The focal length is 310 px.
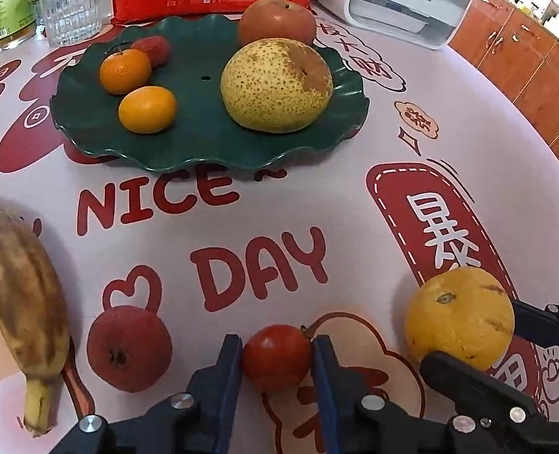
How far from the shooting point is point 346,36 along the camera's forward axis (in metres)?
0.373

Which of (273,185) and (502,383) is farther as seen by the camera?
(273,185)

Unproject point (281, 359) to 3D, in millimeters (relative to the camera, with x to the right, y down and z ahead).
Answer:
(1, 48, 103)

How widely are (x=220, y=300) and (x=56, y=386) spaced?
90 millimetres

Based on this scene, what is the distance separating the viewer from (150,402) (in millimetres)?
102

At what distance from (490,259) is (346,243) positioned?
12.5 centimetres

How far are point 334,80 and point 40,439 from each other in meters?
0.306

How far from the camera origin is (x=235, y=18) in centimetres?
34.4

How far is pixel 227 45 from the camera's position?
25.8 cm

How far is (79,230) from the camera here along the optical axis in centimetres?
13.9

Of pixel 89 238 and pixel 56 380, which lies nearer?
pixel 56 380

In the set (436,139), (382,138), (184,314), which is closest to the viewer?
(184,314)

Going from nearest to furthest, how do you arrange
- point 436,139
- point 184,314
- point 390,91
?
point 184,314 → point 436,139 → point 390,91

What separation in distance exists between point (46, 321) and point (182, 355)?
61 millimetres

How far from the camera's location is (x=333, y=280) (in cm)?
15.2

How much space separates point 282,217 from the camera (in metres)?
0.167

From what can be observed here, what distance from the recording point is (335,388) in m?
0.080

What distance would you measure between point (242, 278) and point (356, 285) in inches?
2.32

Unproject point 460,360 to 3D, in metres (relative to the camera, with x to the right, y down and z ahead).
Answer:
(0.073, 0.050, 0.097)

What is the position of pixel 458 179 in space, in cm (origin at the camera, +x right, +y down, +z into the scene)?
(15.5, -4.6, 23.2)

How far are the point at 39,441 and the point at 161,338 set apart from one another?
0.085 meters

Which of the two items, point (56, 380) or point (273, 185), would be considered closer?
point (56, 380)

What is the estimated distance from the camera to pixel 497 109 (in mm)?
396
